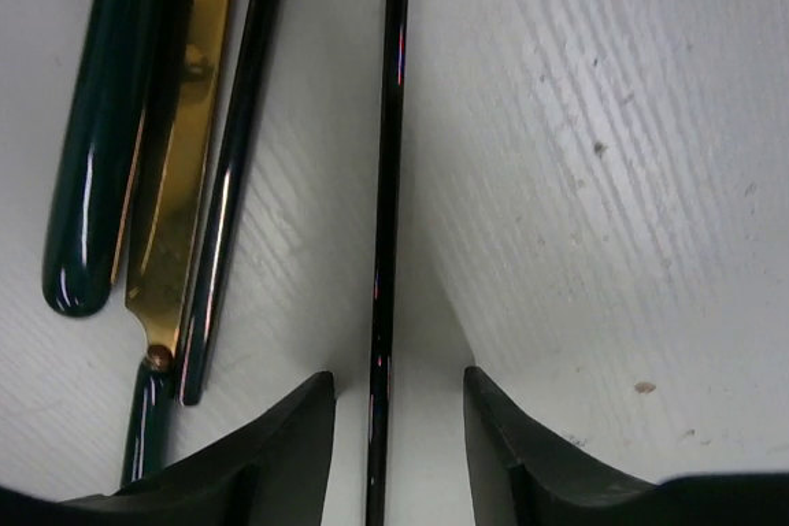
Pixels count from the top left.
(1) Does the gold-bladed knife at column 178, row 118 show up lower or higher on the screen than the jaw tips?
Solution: The gold-bladed knife at column 178, row 118 is higher in the picture.
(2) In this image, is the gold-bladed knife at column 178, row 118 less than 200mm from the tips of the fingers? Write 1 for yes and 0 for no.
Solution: 1
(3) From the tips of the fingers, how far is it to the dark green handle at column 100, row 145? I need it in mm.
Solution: 89mm.
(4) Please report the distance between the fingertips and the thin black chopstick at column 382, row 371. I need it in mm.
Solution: It's 6mm.
